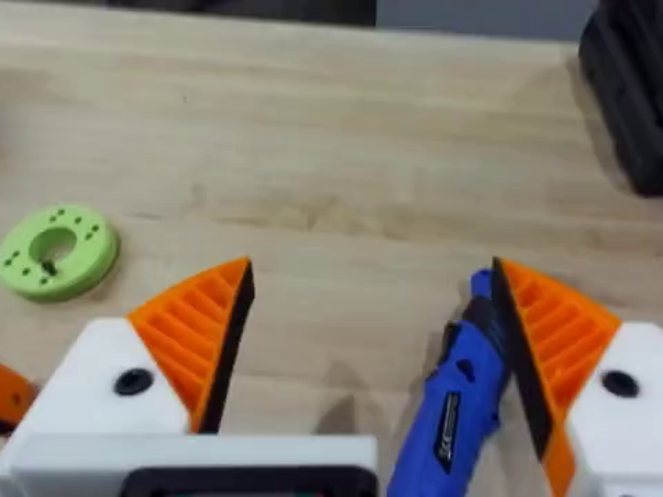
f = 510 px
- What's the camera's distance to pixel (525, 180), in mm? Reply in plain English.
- Looking through the camera, pixel (525, 180) is about 479 millimeters away.
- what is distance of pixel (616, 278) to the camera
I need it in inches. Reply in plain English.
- From the viewpoint of this photo, pixel (616, 278) is 16.4 inches away.
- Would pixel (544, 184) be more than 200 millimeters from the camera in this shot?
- Yep.
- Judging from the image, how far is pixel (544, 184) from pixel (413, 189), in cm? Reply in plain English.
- From pixel (544, 184) to pixel (413, 189) it is 12.8 centimeters.
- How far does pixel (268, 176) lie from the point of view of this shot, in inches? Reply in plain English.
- In camera coordinates, pixel (268, 176) has a depth of 19.5 inches.
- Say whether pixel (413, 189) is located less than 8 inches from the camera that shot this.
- Nope.
